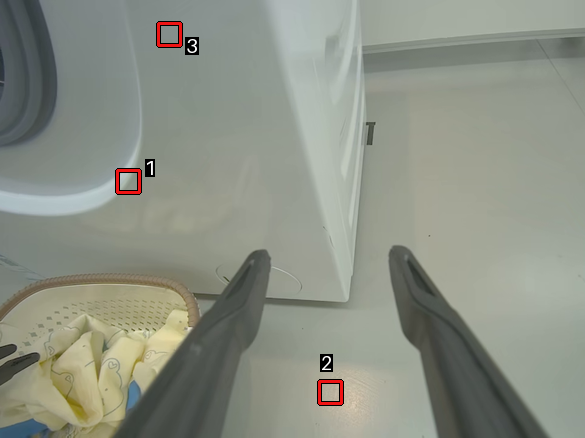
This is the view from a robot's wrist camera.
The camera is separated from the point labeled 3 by 151 millimeters.
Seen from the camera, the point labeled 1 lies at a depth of 261 millimeters.
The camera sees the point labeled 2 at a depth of 358 millimeters.
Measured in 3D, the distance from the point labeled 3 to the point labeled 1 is 145 millimeters.
